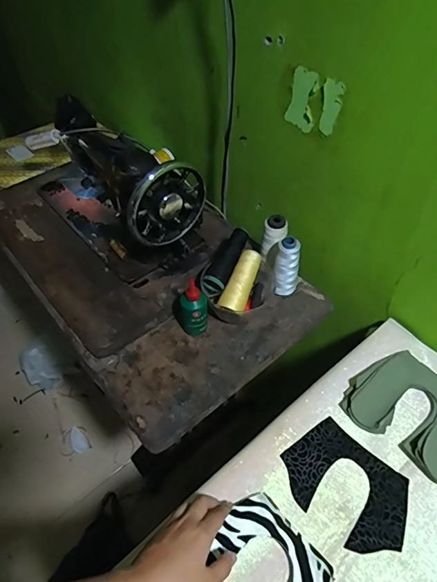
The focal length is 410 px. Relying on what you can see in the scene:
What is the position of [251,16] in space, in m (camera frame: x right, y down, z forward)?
(0.048, -0.401, 0.606)

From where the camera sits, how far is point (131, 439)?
127.5cm

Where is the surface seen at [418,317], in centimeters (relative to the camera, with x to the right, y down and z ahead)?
(31.4, 4.2, 64.9)

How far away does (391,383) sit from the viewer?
584 mm

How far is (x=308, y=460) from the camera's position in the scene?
0.542 m

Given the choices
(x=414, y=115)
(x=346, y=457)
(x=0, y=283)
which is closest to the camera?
(x=414, y=115)

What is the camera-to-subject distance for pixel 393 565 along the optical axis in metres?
0.468

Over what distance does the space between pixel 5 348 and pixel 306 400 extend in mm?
1295

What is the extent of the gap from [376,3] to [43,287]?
2.055 ft

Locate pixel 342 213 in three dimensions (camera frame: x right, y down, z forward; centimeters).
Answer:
(19.9, -12.3, 66.2)

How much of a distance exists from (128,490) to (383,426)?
88.3 centimetres

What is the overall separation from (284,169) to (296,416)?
1.356 feet

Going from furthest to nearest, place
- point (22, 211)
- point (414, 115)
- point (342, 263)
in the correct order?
point (22, 211), point (342, 263), point (414, 115)

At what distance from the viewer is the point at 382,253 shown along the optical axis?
24.98 inches

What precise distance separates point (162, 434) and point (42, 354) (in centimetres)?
86.8

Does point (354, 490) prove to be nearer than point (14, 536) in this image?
Yes

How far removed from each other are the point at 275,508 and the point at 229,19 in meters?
0.655

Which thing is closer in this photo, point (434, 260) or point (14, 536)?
point (434, 260)

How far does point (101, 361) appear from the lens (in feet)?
2.129

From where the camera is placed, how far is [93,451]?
1.263 metres

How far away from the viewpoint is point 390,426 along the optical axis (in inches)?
22.13

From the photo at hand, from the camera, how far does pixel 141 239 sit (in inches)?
24.60

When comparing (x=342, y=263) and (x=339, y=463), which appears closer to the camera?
(x=339, y=463)
